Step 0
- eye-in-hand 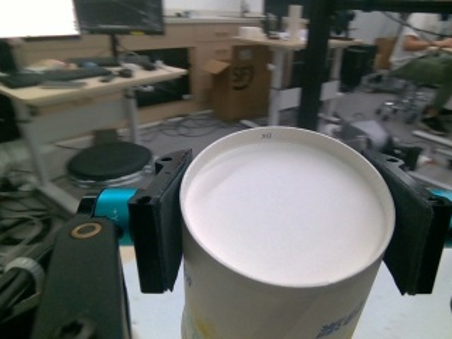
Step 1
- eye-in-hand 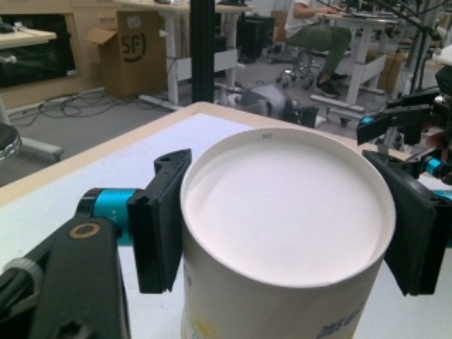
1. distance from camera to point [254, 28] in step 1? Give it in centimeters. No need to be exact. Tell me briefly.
Point [254, 28] in step 1 is at a depth of 391 centimeters.
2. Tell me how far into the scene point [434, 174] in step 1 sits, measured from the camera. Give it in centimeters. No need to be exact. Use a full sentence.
Seen from the camera, point [434, 174] in step 1 lies at a depth of 26 centimeters.
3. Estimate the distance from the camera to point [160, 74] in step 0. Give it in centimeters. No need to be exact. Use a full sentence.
Measured from the camera, point [160, 74] in step 0 is 157 centimeters away.
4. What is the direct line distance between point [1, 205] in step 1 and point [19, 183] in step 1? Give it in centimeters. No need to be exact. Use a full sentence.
The distance of point [1, 205] in step 1 from point [19, 183] in step 1 is about 6 centimeters.
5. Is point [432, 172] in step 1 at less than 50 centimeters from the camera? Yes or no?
yes
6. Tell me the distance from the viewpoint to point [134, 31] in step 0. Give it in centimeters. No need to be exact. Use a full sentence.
The camera sees point [134, 31] in step 0 at a depth of 170 centimeters.
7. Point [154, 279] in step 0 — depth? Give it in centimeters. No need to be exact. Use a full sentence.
The range from the camera to point [154, 279] in step 0 is 8 centimeters.
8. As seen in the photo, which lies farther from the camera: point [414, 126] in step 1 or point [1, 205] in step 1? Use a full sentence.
Of point [414, 126] in step 1 and point [1, 205] in step 1, the one with the larger depth is point [1, 205] in step 1.
